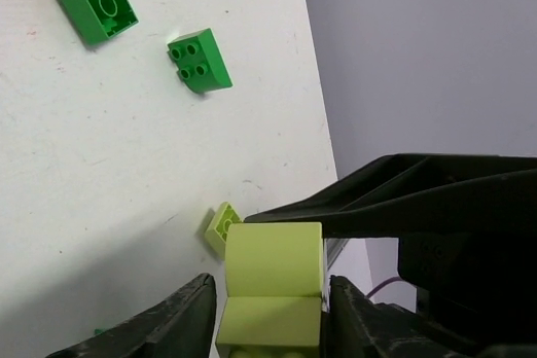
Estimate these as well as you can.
Q: How wide is the dark green curved brick at pixel (194, 51), so I know how far to open the claw? Reply in plain English.
A: About 4 cm, judging by the image.
Q: The dark green curved brick at pixel (194, 51) — depth? Reply in plain English.
A: Close to 31 cm.
